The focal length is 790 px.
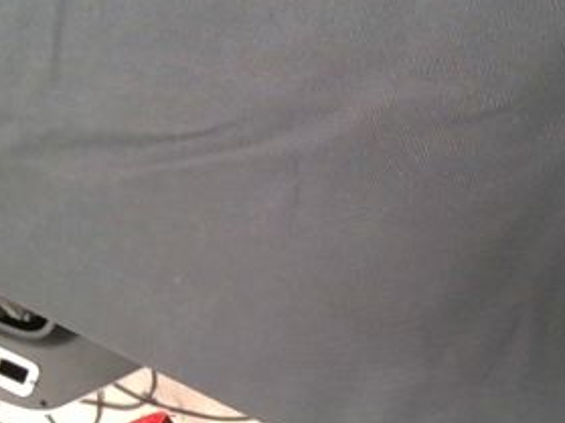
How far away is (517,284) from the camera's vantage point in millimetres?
231

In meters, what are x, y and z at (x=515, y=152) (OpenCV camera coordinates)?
(0.066, -0.017, 0.217)

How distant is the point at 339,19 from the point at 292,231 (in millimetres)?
64

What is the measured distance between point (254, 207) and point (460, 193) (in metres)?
0.061

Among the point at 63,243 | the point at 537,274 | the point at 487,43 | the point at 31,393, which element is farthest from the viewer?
the point at 31,393

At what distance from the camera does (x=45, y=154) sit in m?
0.239

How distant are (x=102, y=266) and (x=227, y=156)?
0.057m

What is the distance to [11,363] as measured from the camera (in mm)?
1088

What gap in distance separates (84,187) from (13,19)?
0.051 meters

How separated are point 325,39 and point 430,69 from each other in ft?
0.097

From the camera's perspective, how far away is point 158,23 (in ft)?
0.717

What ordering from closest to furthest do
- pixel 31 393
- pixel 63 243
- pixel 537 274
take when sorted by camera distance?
pixel 537 274, pixel 63 243, pixel 31 393

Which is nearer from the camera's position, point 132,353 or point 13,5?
point 13,5

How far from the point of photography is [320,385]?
0.256m

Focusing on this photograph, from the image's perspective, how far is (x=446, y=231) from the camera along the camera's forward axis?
0.751 ft

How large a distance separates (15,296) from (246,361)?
0.254ft

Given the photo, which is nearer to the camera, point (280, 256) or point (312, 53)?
point (312, 53)

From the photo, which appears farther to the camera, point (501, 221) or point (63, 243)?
point (63, 243)

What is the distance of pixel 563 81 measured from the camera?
20.7 centimetres

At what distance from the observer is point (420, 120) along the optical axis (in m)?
0.218

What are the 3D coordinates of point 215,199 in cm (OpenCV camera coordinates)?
(-1.9, -0.3, 23.7)

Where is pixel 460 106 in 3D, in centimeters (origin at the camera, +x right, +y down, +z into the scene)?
(4.9, -2.9, 21.4)

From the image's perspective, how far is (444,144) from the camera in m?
0.219
